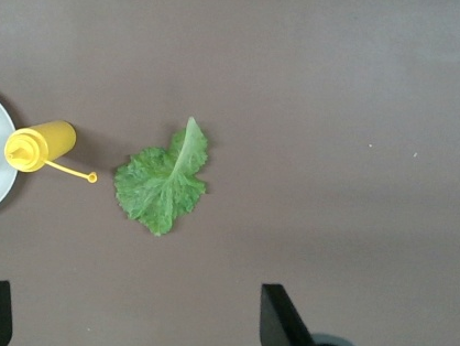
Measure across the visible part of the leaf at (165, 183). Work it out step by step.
Physical size ~ 14.0 cm
Edge pixels: (125, 210), (207, 156)
Apparent size = sqrt((207 - 125)**2 + (210 - 156)**2) = 98 px
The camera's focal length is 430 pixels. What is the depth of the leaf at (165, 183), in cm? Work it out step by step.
Depth = focal length * physical size / apparent size = 430 * 14.0 / 98 = 61.4 cm
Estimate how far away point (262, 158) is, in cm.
59.7
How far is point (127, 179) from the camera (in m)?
0.597
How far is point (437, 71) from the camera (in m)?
0.577
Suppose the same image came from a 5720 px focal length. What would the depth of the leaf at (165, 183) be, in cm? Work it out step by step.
Depth = focal length * physical size / apparent size = 5720 * 14.0 / 98 = 817.1 cm
